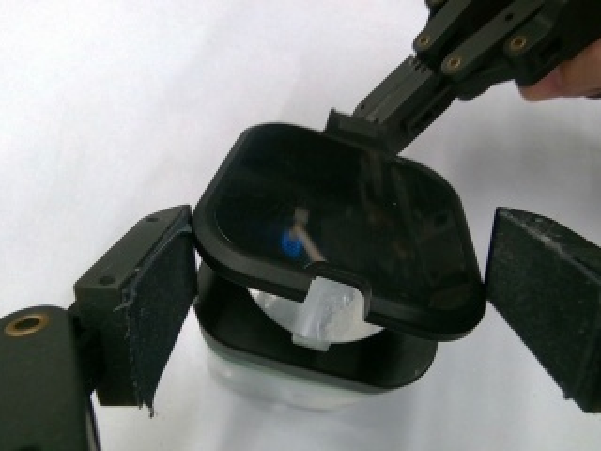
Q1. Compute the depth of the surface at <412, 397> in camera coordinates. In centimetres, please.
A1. 19.1

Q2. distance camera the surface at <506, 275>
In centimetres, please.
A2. 9.4

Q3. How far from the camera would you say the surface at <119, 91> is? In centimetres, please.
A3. 25.1

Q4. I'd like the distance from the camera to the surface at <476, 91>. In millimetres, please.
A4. 160

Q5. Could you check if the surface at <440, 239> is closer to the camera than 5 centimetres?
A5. No.

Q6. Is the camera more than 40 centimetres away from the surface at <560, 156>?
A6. No.

